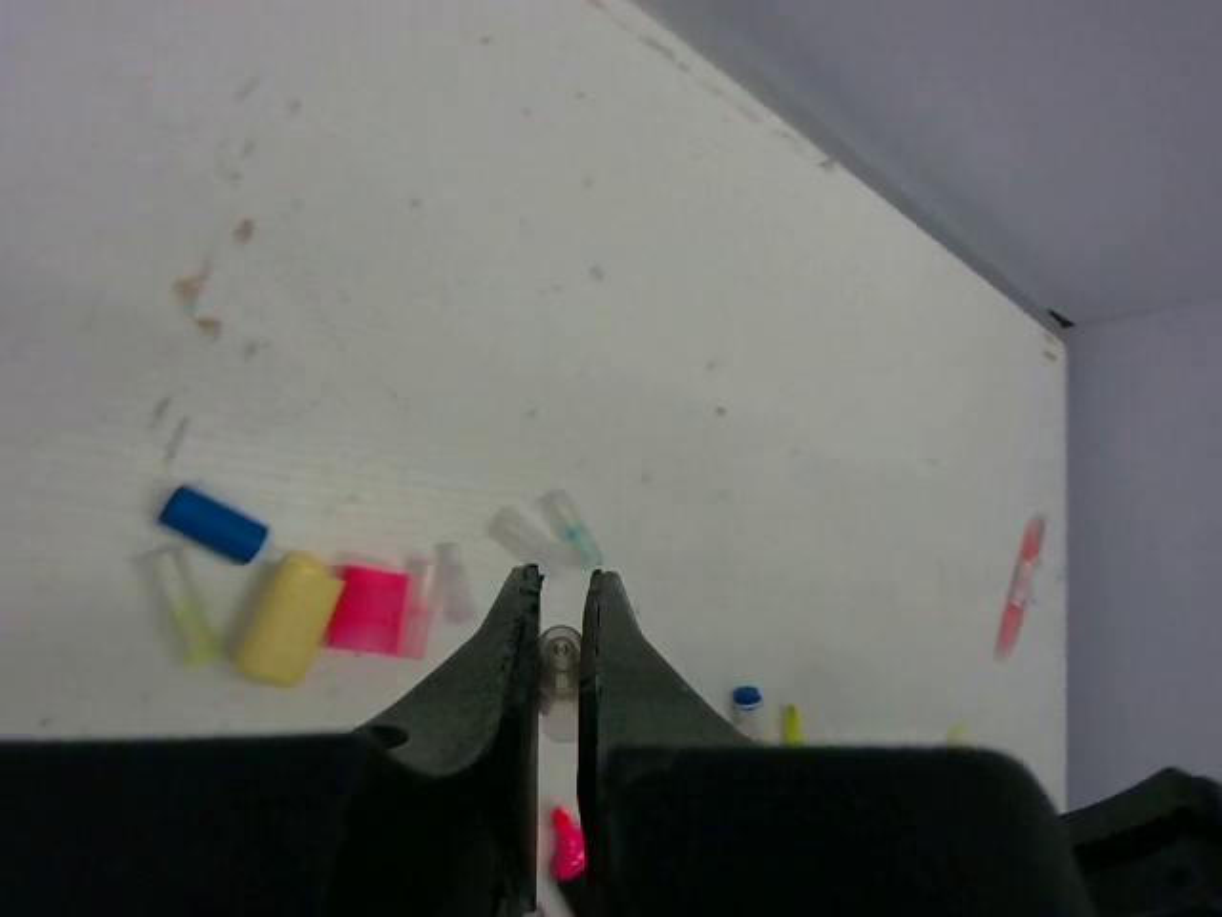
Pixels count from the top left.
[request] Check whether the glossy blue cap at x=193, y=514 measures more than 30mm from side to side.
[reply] Nope
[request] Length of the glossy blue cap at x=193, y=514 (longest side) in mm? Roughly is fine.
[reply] 31mm
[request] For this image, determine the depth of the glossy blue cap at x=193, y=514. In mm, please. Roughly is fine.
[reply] 236mm
